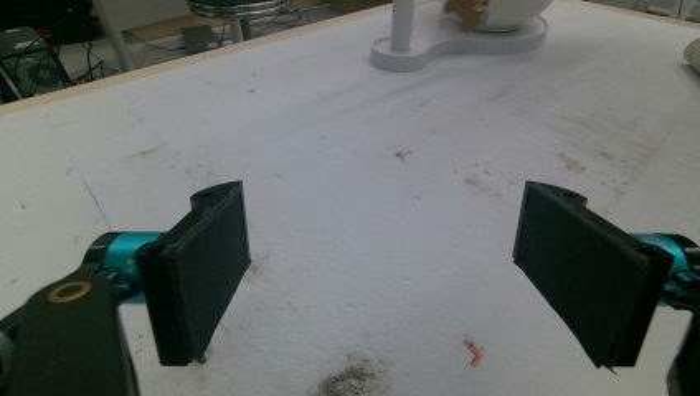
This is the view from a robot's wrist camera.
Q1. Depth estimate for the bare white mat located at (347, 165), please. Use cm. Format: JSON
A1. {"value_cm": 24.1}

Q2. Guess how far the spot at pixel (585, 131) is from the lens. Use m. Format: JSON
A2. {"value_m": 0.275}

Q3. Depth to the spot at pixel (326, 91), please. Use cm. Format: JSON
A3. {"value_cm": 32.2}

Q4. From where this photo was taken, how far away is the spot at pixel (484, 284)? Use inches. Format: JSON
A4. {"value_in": 6.8}

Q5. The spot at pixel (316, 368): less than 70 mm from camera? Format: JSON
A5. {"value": false}

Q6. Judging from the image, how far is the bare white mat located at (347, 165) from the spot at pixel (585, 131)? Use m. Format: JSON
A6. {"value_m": 0.189}

